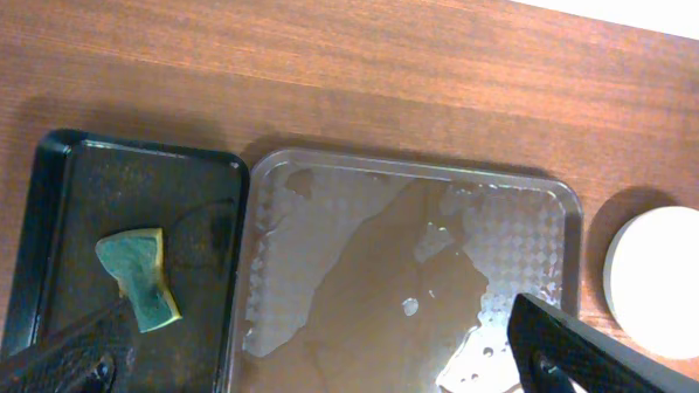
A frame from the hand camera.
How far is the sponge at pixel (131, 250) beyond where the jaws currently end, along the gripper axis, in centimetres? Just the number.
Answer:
21.7
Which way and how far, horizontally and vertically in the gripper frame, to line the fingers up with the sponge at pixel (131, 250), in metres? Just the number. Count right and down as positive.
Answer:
[-0.182, 0.139]
